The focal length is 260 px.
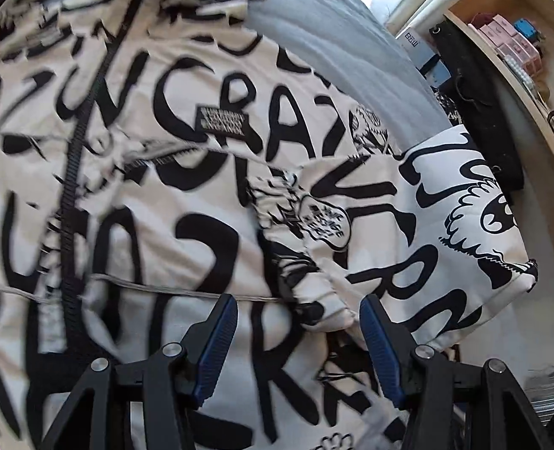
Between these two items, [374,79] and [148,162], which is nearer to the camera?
[148,162]

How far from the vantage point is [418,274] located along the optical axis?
7.56 inches

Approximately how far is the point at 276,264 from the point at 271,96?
0.513 feet

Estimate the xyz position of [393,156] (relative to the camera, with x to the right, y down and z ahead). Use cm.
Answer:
(12.7, -7.6, 26.0)

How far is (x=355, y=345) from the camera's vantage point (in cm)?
14.7

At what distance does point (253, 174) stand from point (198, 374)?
0.13 metres

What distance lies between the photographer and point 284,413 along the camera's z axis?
0.11 meters

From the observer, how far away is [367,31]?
0.47 m

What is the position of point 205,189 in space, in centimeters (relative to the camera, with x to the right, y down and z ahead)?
(-4.3, -2.2, 15.2)

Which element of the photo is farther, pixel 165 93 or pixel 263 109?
pixel 263 109

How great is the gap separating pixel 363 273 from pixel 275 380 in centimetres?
9.7

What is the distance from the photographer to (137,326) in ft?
0.34

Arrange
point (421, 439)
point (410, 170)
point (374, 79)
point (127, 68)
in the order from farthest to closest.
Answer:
point (374, 79), point (410, 170), point (127, 68), point (421, 439)

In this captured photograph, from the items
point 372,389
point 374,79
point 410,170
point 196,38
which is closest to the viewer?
point 372,389

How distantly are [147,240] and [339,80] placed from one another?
289 millimetres

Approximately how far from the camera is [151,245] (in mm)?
124

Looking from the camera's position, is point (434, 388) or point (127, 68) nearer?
point (434, 388)

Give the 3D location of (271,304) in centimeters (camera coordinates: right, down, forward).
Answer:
(-0.3, 4.3, 13.8)

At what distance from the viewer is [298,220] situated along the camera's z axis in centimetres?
16.8

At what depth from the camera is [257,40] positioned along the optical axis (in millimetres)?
233

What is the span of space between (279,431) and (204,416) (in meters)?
0.04

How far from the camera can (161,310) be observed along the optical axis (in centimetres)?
11.4

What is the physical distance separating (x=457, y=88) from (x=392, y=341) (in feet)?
3.49
